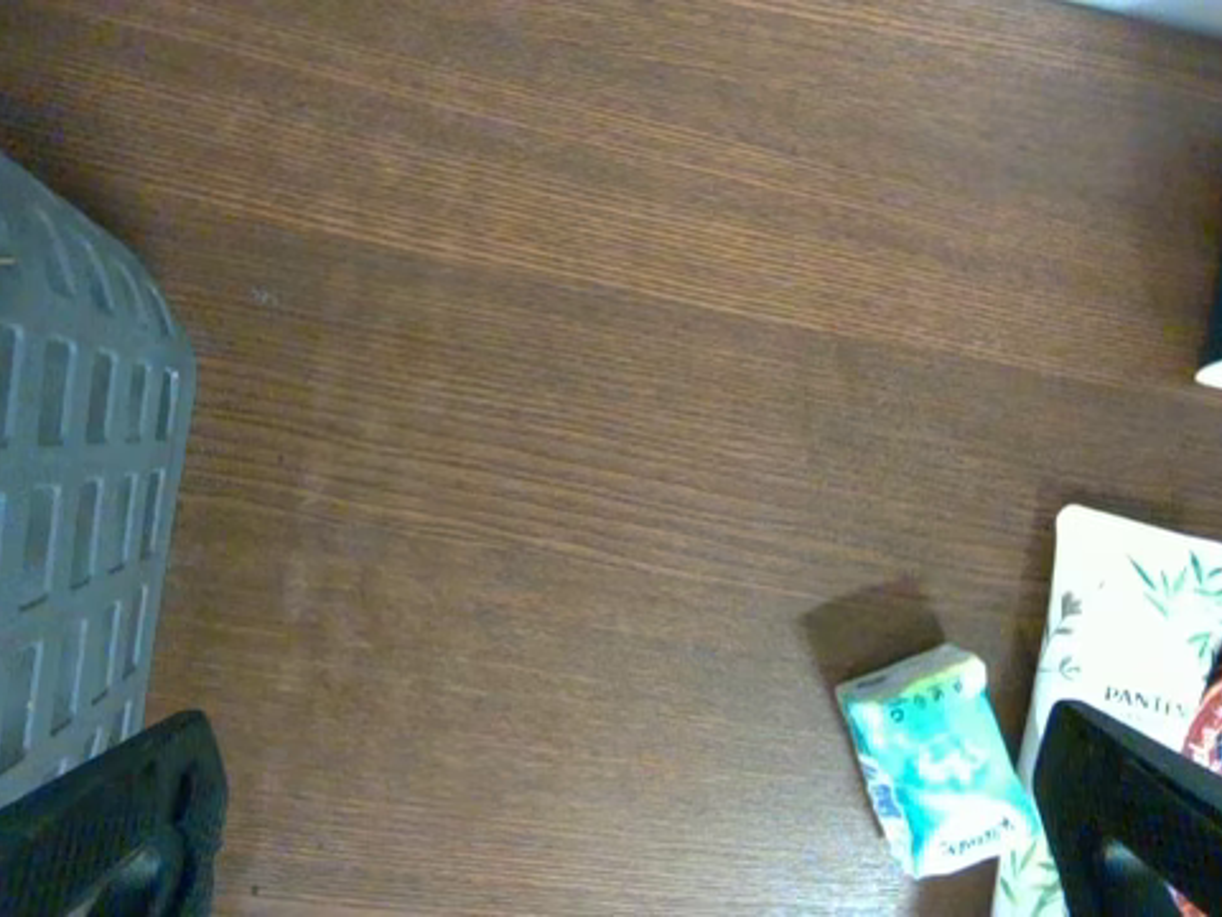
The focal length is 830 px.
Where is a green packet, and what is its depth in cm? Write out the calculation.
Position in the image: (953, 806)
Edge pixels: (901, 663), (973, 862)
Apparent span = sqrt((973 - 901)**2 + (862 - 663)**2) = 212 px
Real span ~ 7.5 cm
Depth = focal length * real span / apparent span = 830 * 7.5 / 212 = 29.4 cm
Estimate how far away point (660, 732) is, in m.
0.324
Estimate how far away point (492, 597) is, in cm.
31.7
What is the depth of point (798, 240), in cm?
32.6
